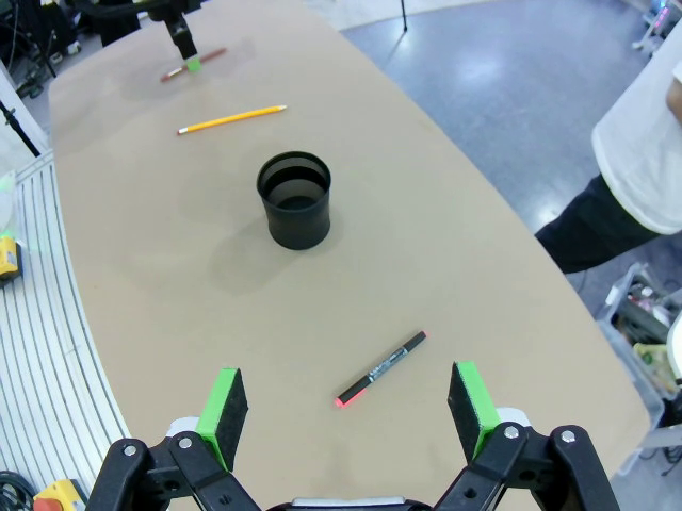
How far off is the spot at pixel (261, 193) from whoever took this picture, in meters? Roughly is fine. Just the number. 0.42
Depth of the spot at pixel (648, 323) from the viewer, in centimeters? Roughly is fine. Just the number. 118
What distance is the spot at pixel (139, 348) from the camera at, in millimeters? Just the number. 433
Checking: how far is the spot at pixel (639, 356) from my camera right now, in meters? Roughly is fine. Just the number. 1.22
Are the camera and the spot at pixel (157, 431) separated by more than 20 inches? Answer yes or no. no
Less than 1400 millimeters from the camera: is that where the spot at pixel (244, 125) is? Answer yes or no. yes
